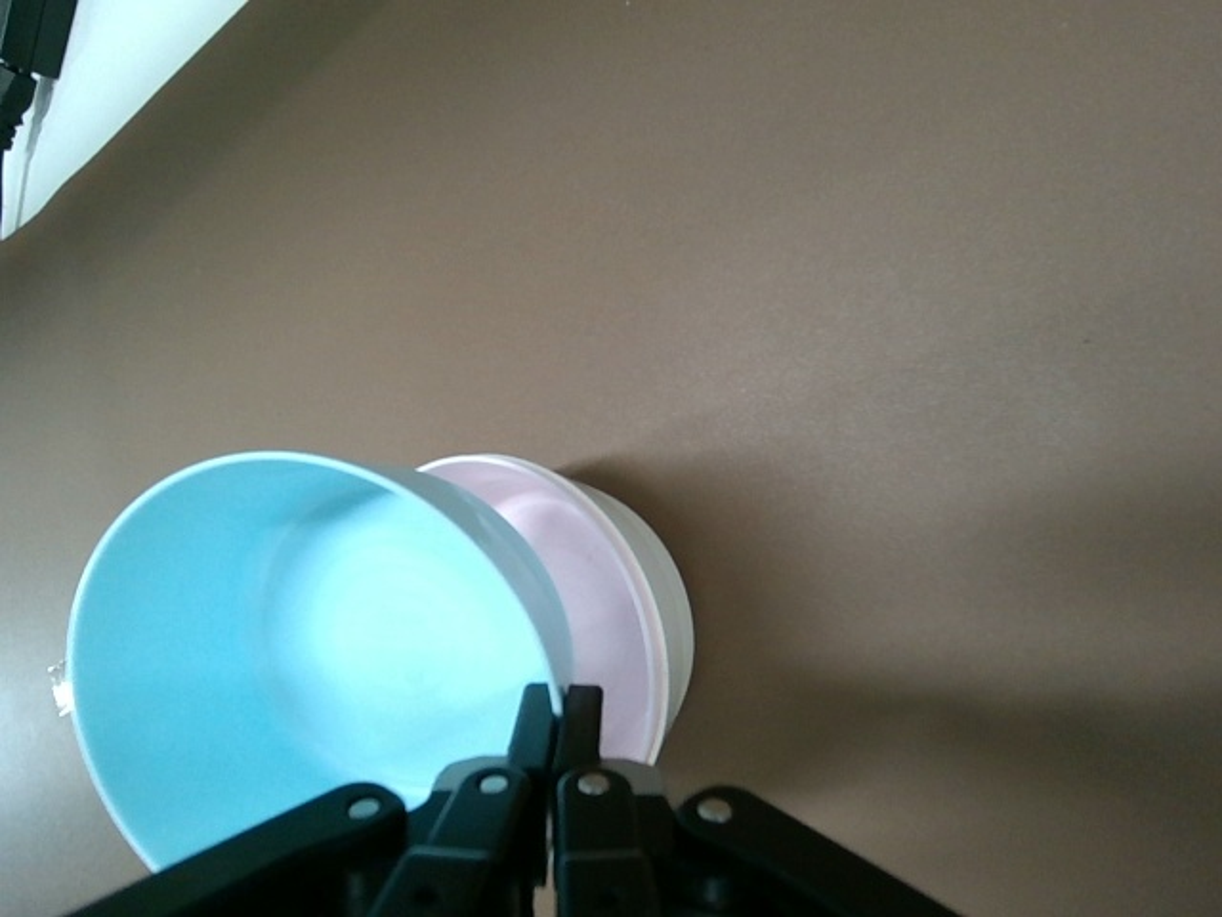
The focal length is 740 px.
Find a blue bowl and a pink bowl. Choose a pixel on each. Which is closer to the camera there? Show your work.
Blue bowl: pixel (287, 652), depth: about 20.0 cm
Pink bowl: pixel (602, 595), depth: about 22.7 cm
Comparison: 20.0 < 22.7
Closer: blue bowl
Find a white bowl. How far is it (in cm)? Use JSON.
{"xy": [673, 602], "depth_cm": 22.4}
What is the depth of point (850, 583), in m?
0.218
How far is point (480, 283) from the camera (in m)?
0.286
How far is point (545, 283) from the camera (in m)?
0.271
